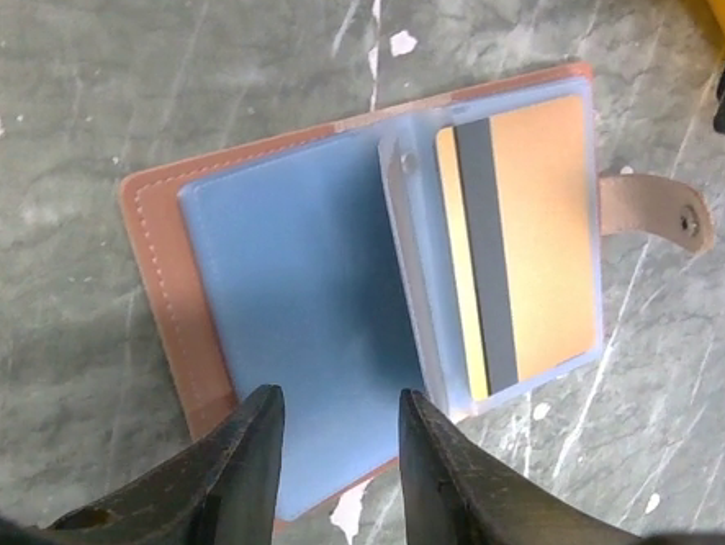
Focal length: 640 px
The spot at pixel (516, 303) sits 0.203 m from the camera.
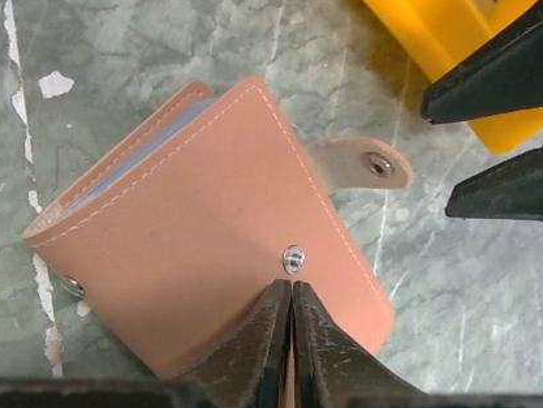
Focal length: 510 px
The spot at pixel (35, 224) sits 0.132 m from the camera.
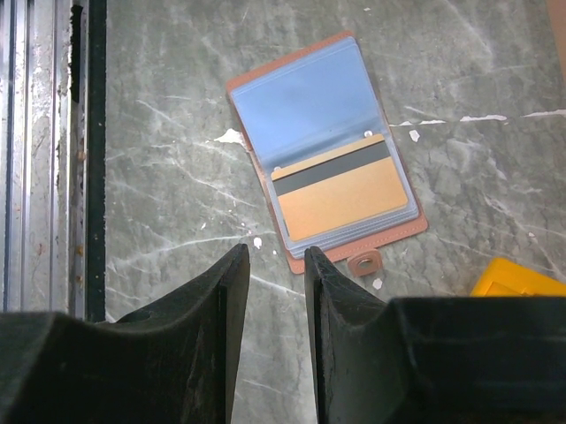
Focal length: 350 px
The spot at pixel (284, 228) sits 0.252 m from the camera.
